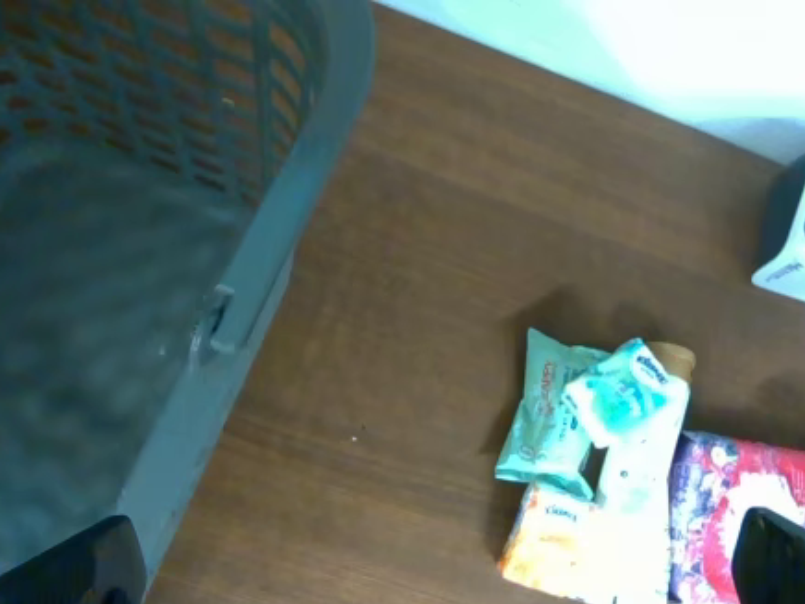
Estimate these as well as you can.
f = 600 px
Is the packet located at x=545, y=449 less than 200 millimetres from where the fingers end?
Nope.
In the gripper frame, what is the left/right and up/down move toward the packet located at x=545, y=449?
Right: 79 millimetres, down: 210 millimetres.
